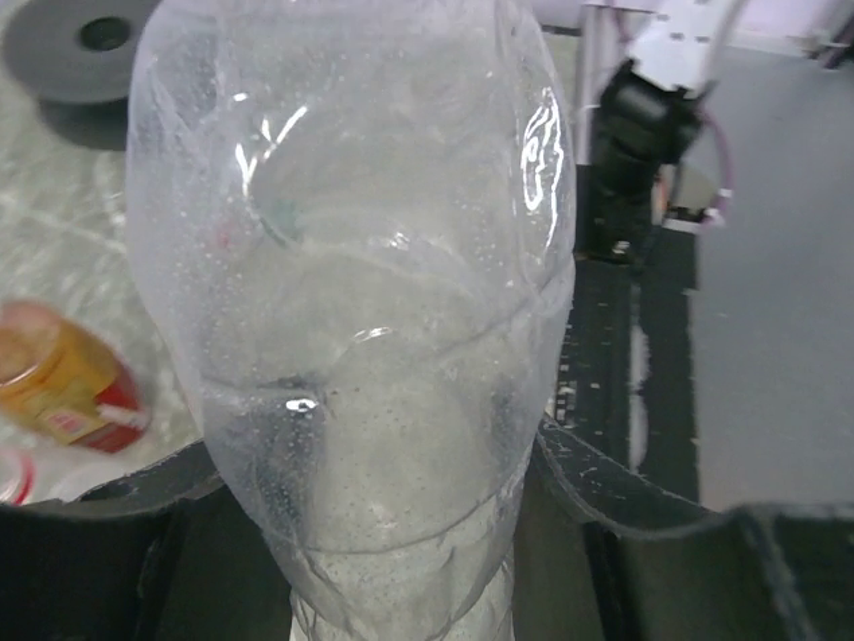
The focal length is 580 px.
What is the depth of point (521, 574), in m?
0.107
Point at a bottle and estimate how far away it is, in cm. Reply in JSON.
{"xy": [22, 357], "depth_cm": 34.2}
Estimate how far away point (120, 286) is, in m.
0.528
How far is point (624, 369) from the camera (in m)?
0.506
